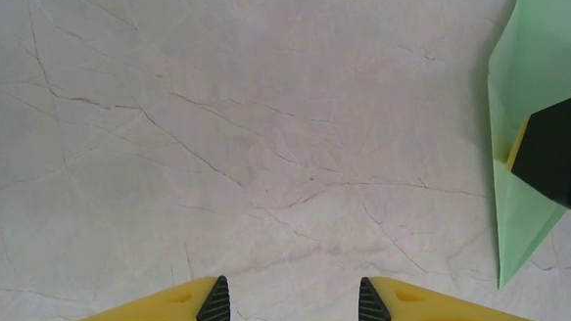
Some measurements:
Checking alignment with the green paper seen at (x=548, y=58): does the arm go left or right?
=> right
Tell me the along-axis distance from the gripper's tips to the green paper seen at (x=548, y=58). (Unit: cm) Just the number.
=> 21.9
